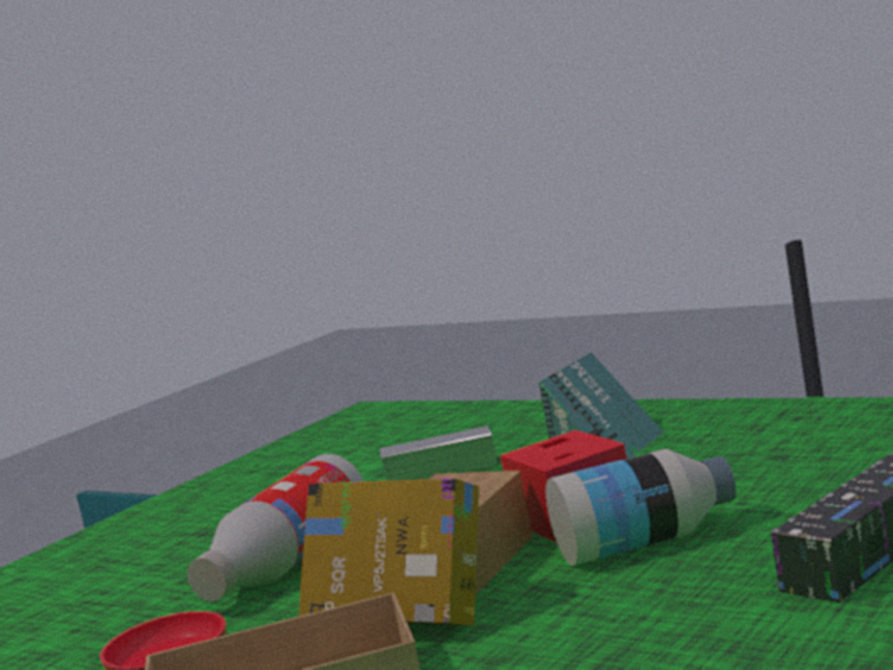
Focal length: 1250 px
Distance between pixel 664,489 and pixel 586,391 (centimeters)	24.7
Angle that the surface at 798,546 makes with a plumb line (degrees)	0
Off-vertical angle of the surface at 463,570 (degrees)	0
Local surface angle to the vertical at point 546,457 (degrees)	90
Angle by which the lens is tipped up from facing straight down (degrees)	80
